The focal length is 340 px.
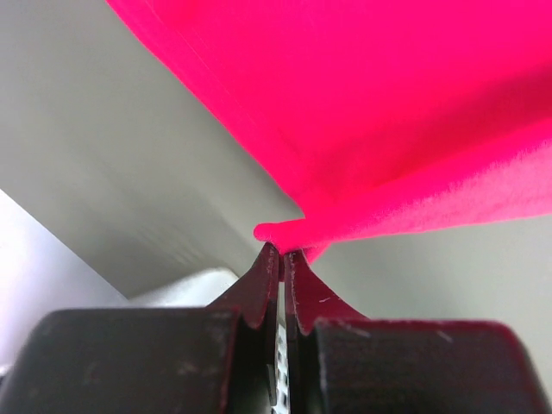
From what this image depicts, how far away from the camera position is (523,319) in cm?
19.9

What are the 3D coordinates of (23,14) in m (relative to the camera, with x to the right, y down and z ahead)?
(-0.137, -0.103, 0.178)

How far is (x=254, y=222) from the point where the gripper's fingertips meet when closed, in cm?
7.2

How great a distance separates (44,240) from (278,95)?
289mm

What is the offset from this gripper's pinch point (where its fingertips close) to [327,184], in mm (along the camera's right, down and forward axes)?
(23, -31, 20)

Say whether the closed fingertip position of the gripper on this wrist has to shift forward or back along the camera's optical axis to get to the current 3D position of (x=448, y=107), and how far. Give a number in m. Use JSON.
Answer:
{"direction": "back", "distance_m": 0.019}

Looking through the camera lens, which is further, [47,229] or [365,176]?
[47,229]

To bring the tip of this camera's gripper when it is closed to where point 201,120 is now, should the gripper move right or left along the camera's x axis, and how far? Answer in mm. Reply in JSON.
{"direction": "left", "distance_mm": 44}

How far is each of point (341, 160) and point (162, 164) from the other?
117 mm

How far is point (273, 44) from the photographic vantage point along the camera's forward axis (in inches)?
5.29

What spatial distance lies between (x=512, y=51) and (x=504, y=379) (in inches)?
4.91

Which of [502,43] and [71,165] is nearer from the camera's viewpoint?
[502,43]

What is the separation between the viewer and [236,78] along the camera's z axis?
5.82 inches

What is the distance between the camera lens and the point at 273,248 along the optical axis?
0.448 ft

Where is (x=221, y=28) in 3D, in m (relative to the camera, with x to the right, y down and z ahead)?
(-0.025, -0.077, 0.143)

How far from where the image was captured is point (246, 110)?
0.504 ft

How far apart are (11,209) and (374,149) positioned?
322mm

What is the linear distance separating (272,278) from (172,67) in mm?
120

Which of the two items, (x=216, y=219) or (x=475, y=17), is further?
(x=216, y=219)

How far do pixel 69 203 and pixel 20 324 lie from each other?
15.1 cm

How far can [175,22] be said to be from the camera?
0.15m

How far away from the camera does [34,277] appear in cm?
34.0

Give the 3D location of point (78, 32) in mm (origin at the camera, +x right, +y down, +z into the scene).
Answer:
(-106, -92, 175)

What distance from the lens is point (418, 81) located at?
0.13 metres

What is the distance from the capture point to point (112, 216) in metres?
0.26

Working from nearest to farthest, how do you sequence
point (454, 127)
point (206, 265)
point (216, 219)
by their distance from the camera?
point (454, 127)
point (216, 219)
point (206, 265)

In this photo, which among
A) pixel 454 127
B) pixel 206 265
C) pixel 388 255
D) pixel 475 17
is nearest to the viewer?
pixel 475 17
